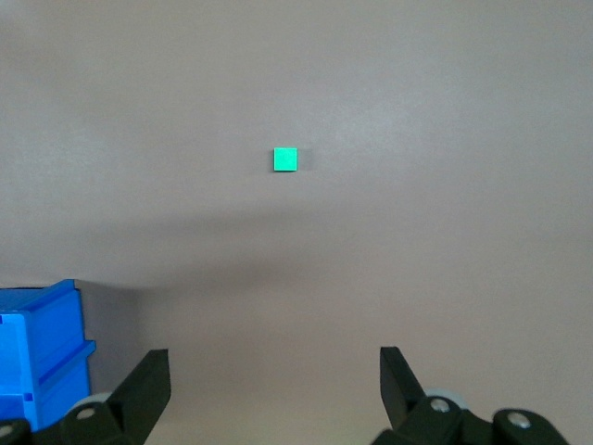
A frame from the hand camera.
Is the green cube at column 284, row 158 narrow enough for gripper fingers that max out at 3 inches? Write 1 for yes and 0 for no.
1

Horizontal direction for moving the blue bin at column 38, row 352 to the green cube at column 284, row 158? (left/right)
right

is the green cube at column 284, row 158 down or up from the blue bin at column 38, row 352 in the frame
up

